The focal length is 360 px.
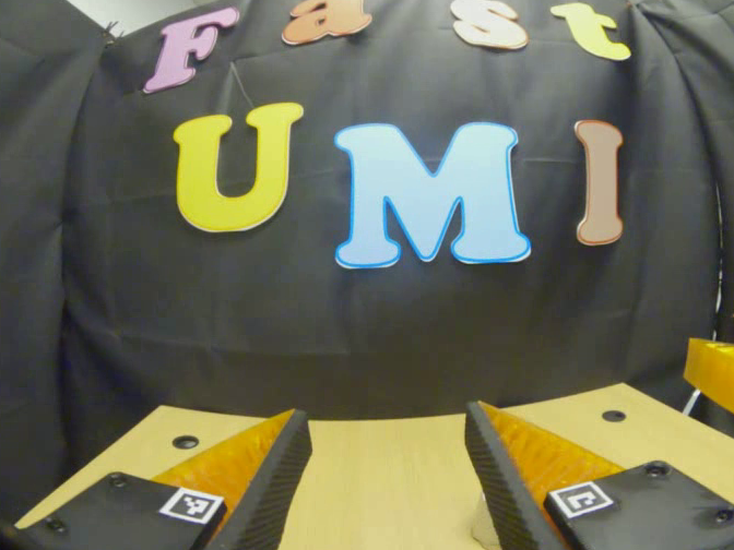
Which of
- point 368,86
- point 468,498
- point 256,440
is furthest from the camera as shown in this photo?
point 368,86

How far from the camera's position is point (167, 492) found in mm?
64

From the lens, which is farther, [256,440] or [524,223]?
[524,223]

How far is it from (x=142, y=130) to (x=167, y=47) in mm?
239

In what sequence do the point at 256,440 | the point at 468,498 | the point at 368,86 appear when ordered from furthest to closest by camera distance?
the point at 368,86 → the point at 468,498 → the point at 256,440

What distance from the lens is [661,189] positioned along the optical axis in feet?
1.665

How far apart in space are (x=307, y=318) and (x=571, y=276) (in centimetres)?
48.7

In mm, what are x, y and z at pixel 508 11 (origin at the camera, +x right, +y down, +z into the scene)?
(283, -616, 474)

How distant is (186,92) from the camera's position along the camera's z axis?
1.783 feet

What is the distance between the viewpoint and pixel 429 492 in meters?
0.409

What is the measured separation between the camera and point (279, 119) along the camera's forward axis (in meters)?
0.541

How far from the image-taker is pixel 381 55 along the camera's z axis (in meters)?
0.508

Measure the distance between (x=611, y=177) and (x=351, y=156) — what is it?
19.08 inches

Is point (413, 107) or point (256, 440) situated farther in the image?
point (413, 107)

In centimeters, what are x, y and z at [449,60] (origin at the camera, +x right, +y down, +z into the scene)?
(14.3, -43.6, 50.3)

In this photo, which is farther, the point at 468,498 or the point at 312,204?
the point at 312,204

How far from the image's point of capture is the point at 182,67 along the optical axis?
532 millimetres

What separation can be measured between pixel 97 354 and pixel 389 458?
688mm

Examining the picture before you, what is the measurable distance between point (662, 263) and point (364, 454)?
714 mm

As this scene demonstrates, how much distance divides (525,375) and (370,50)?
0.748m

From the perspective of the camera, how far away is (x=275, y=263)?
588 mm

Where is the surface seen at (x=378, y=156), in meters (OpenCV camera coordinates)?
(0.017, -0.217, 0.534)

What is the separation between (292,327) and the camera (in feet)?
1.980
